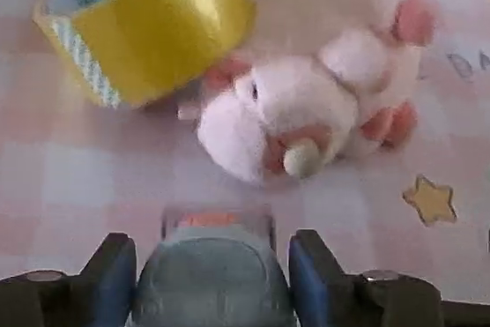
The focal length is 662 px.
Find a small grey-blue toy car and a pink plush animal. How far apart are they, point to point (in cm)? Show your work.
Small grey-blue toy car: pixel (210, 304), depth ≈ 11.7 cm
Pink plush animal: pixel (317, 80), depth ≈ 24.1 cm
Difference across the image ≈ 5.7 cm
Depth difference = 24.1 − 11.7 = 12.4 cm
Distance = √(difference across the image² + depth difference²) = √(5.7² + 12.4²) = 13.6 cm
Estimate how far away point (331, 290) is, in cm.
10.4
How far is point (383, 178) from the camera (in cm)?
28.2
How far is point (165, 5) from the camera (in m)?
0.23
